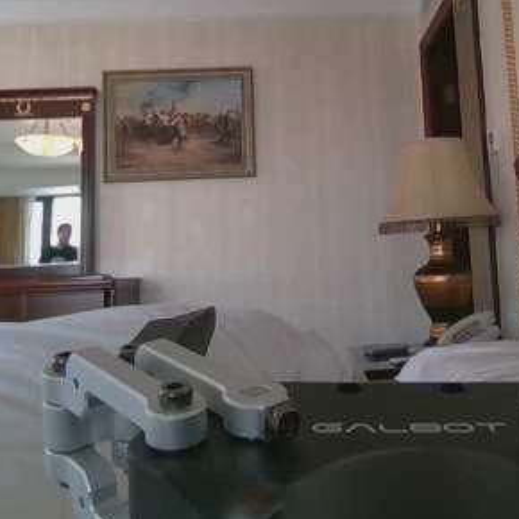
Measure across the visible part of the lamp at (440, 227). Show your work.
Physical span ~ 54.7 cm
Edges: (404, 150), (471, 292)
Apparent span = sqrt((471 - 404)**2 + (292 - 150)**2) = 157 px
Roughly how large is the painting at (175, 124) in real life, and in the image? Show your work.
Physical span ~ 77.4 cm
Edges: (106, 126), (253, 122)
Apparent span = sqrt((253 - 106)**2 + (126 - 122)**2) = 147 px
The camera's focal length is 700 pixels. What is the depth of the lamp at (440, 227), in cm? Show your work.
Distance from the camera = focal length * physical span / apparent span = 700 * 54.7 / 157 = 243.9 cm
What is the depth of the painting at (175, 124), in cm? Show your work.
Distance from the camera = focal length * physical span / apparent span = 700 * 77.4 / 147 = 368.6 cm
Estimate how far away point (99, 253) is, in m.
3.613
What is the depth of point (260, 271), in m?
3.653
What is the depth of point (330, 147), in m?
3.780
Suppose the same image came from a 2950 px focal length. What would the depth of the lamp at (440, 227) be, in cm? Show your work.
Distance from the camera = focal length * physical span / apparent span = 2950 * 54.7 / 157 = 1027.8 cm
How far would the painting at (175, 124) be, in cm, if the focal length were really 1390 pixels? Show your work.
Distance from the camera = focal length * physical span / apparent span = 1390 * 77.4 / 147 = 731.9 cm
